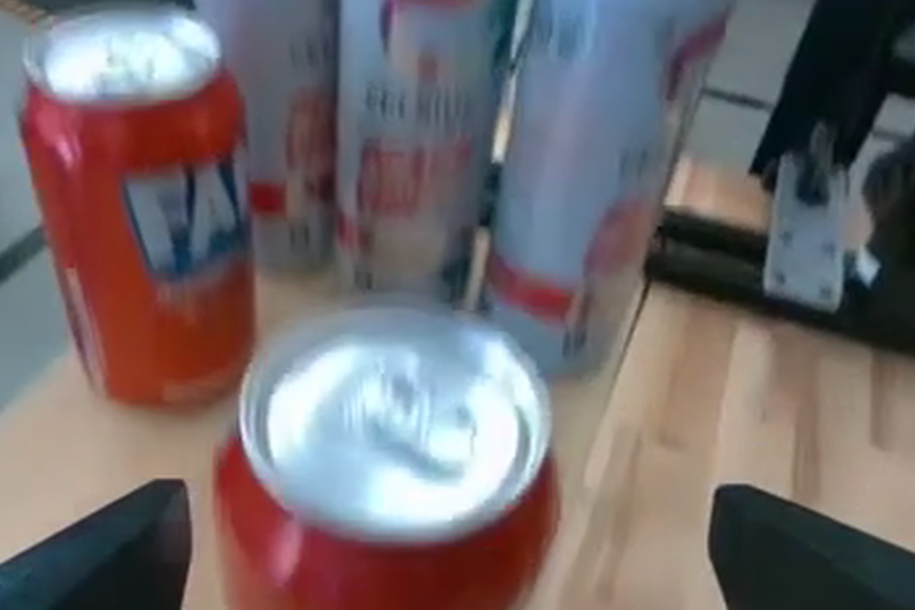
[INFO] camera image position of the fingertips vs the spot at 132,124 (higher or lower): lower
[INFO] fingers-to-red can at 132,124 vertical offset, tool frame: 4.0cm up
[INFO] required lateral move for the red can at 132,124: left
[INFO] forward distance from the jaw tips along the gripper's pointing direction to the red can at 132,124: 13.6cm
